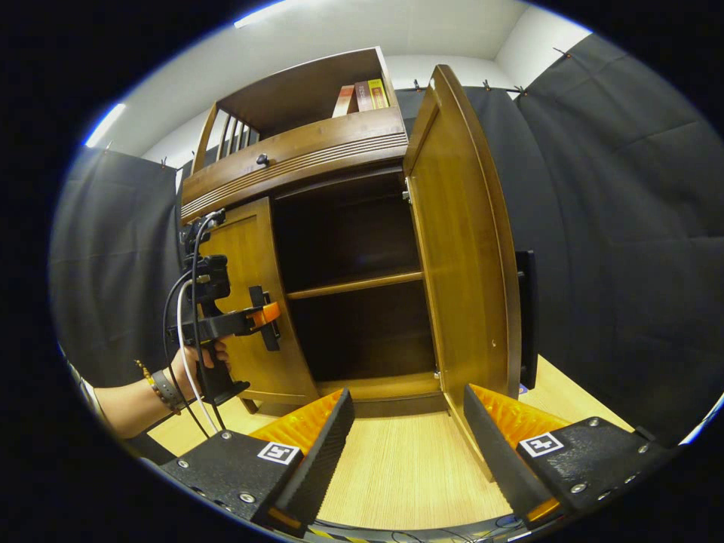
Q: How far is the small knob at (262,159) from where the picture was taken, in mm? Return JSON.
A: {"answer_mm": 419}
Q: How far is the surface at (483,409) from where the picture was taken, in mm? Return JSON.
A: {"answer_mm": 91}
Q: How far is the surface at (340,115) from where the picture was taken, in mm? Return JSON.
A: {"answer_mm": 559}
